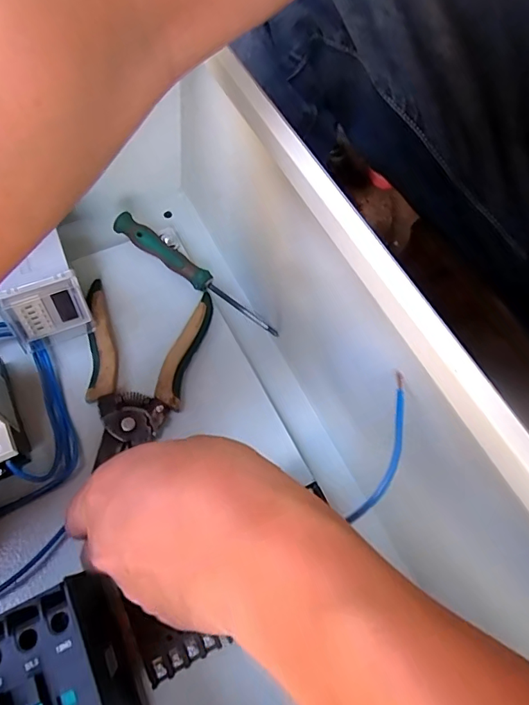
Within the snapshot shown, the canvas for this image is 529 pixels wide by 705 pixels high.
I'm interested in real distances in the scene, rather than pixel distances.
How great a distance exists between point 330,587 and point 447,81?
0.30 metres

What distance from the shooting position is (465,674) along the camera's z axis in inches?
5.18

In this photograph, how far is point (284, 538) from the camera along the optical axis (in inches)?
6.52

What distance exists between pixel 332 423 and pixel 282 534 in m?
0.19

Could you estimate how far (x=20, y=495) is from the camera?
29.4 cm

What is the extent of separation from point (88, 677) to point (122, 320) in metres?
0.22

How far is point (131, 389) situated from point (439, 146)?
266 mm

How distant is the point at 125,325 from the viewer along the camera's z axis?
347 mm

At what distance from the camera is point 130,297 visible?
1.174ft

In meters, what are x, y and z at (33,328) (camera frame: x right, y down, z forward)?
(-0.160, -0.017, 0.311)

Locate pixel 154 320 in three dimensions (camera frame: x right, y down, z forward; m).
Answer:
(-0.086, -0.025, 0.356)

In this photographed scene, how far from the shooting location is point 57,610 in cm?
20.1

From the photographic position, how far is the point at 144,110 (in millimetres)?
179

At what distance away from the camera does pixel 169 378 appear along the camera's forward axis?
0.33 meters

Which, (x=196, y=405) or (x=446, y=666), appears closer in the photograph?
(x=446, y=666)

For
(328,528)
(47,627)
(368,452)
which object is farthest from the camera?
(368,452)

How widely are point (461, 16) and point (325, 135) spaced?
132mm

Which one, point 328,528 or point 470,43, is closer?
point 328,528

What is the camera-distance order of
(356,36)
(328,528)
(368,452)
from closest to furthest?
(328,528) → (356,36) → (368,452)

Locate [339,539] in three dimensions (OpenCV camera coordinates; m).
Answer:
(0.023, 0.059, 0.162)

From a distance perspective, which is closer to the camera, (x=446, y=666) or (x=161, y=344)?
(x=446, y=666)

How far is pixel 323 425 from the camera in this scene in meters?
0.35
